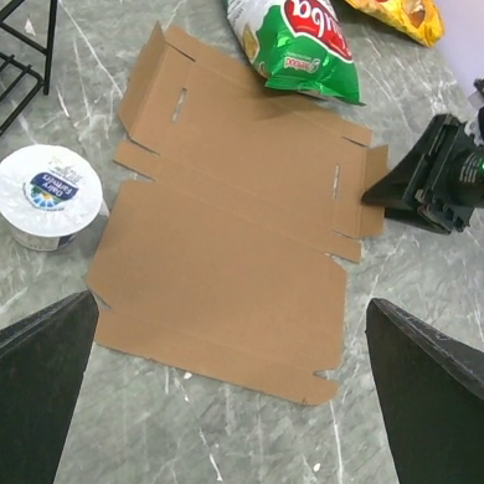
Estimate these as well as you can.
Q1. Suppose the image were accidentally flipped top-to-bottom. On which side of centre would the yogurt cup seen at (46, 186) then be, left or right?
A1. left

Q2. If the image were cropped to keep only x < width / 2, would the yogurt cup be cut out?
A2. no

